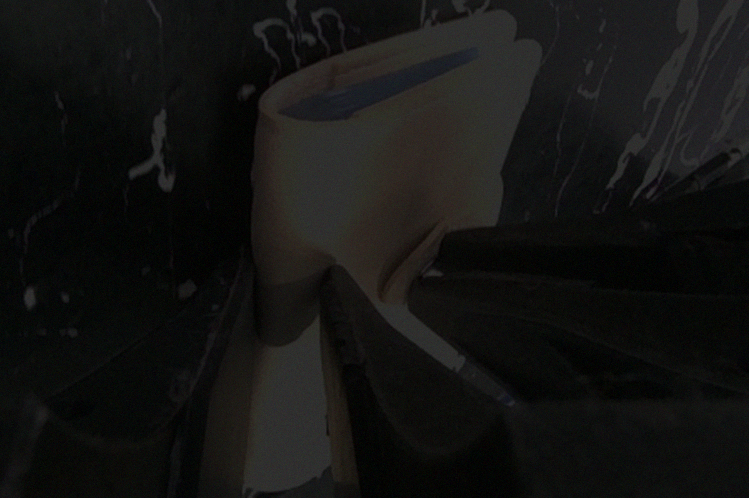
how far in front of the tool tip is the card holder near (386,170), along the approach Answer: 0.9 centimeters
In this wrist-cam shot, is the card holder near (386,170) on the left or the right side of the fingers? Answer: right
